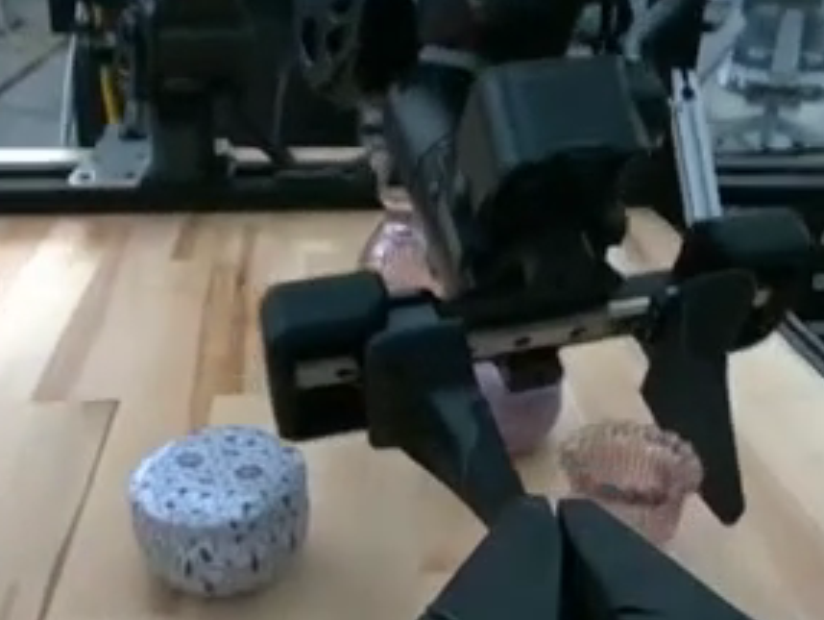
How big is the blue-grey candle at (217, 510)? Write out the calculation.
Real size ≈ 6.1 cm
Endpoints: (134, 523), (308, 498)
Size in pixels = √((308 − 134)² + (523 − 498)²) = 176 px
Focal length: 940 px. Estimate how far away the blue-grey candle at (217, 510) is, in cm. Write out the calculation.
Depth = focal length × real size ÷ size in pixels = 940 × 6.1 ÷ 176 = 32.6 cm
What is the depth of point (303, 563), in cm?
36.8
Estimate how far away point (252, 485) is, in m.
0.336
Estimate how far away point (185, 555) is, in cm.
32.2
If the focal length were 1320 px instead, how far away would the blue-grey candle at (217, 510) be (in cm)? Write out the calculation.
Depth = focal length × real size ÷ size in pixels = 1320 × 6.1 ÷ 176 = 45.7 cm
